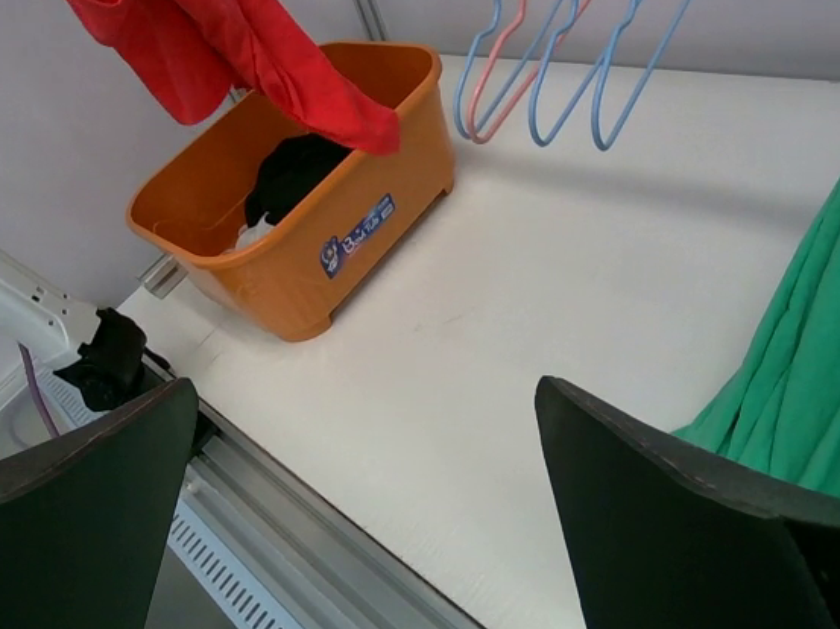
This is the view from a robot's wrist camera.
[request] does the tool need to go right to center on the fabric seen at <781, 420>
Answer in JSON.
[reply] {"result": true}
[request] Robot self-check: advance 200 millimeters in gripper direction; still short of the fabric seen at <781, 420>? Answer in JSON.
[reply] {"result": false}
